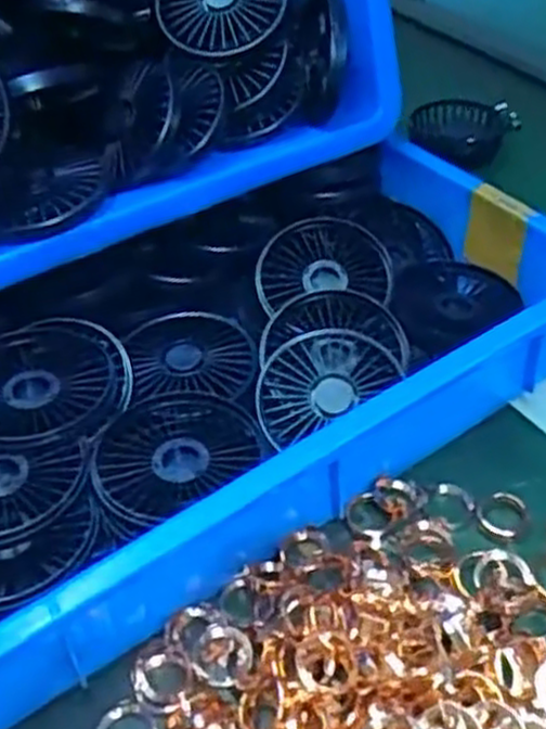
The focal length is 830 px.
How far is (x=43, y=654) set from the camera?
35.2 cm

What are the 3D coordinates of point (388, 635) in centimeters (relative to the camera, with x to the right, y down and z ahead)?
(5.0, 11.7, 36.4)

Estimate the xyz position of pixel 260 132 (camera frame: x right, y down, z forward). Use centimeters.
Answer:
(-0.8, -15.4, 54.6)

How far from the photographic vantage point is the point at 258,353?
1.642 ft

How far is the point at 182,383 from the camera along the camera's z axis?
0.473 metres

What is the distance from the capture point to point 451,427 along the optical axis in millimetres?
481

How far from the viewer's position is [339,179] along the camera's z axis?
569mm

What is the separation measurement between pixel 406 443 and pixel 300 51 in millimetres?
272

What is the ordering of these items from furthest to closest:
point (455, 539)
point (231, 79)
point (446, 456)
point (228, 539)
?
point (231, 79)
point (446, 456)
point (455, 539)
point (228, 539)

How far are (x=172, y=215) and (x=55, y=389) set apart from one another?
0.433ft

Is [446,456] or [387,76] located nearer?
[446,456]

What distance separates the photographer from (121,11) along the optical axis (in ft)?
1.718

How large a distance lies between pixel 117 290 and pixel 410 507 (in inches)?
8.54

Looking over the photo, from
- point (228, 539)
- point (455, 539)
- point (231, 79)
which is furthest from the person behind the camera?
point (231, 79)

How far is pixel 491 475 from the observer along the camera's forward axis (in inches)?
18.69

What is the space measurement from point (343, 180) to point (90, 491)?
0.281 meters

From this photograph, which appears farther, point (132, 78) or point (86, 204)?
point (132, 78)

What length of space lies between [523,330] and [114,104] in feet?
0.956

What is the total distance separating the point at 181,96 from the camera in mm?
540

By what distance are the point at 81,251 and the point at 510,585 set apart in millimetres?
299

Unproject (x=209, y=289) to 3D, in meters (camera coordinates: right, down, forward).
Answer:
(-0.042, -0.050, 0.549)

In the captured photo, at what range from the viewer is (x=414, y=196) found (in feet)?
1.937

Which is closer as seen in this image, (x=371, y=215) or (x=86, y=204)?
(x=86, y=204)
